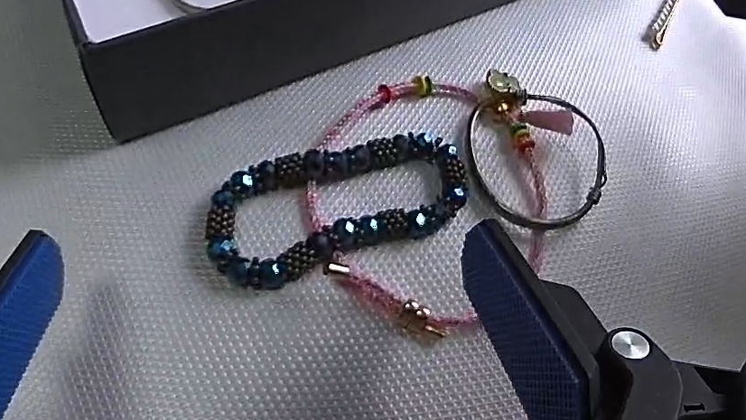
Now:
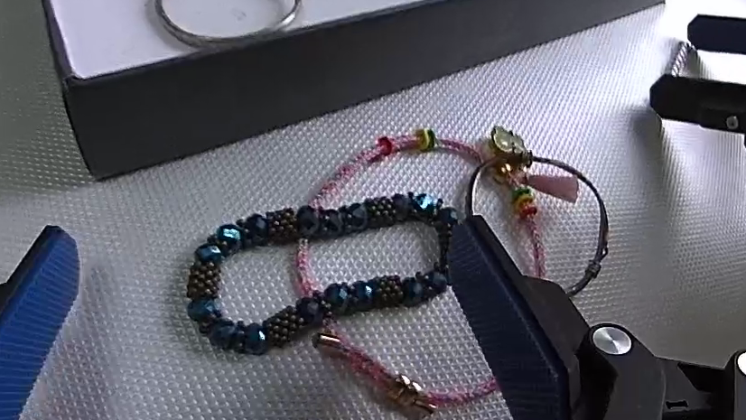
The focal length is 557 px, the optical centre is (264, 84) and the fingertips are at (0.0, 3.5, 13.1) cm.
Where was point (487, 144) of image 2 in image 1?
[483, 86]
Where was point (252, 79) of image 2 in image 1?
[257, 39]
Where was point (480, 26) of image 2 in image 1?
out of view
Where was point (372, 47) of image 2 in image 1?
[368, 3]
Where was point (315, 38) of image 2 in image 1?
out of view
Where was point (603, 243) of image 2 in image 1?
[602, 172]
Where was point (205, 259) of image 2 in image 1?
[221, 203]
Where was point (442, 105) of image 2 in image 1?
[438, 53]
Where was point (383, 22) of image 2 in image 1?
out of view
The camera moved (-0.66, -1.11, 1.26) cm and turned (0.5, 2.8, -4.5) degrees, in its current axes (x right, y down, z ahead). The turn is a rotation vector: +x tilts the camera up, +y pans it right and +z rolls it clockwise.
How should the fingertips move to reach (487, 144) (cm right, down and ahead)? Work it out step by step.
Same point in image 1: (483, 86)
Lens distortion: too large to triangulate
Depth ≈ 16.6 cm
Right of the camera ≈ 7.0 cm
Down from the camera ≈ 1.9 cm
Offset = (right, down, depth) - fingertips = (7.0, 1.9, 16.6) - (0.0, 3.5, 13.1) = (7.0, -1.6, 3.5) cm
Between the fingers? no
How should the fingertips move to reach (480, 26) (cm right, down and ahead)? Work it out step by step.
Same point in image 1: out of view, so can't triangulate
Depth ≈ 16.7 cm
Right of the camera ≈ 6.9 cm
Down from the camera ≈ -1.8 cm
Offset = (right, down, depth) - fingertips = (6.9, -1.8, 16.7) - (0.0, 3.5, 13.1) = (6.9, -5.3, 3.6) cm
Between the fingers? no
